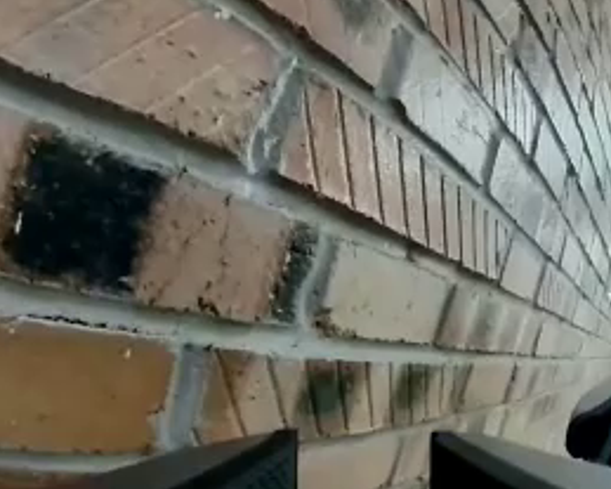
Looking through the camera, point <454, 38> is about 8 in away.
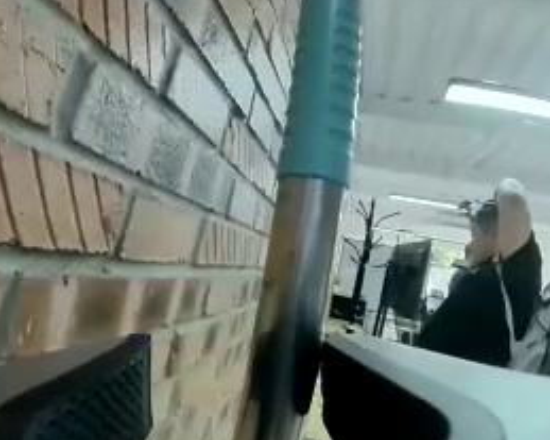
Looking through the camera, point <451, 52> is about 82 in away.
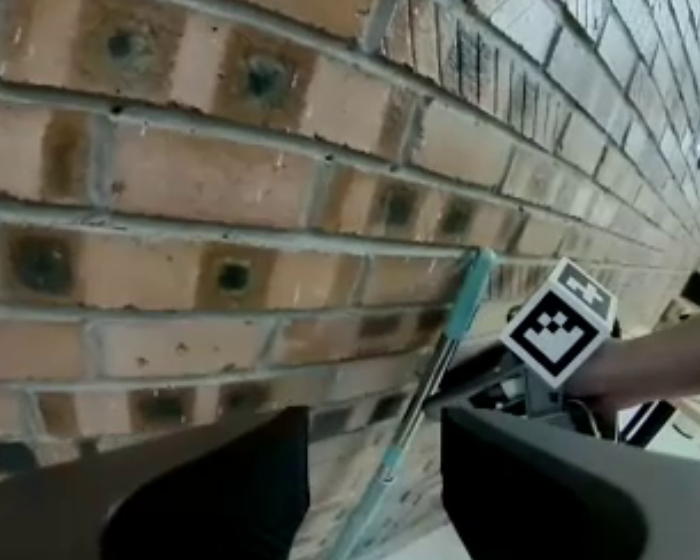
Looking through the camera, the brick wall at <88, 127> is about 5 in away.
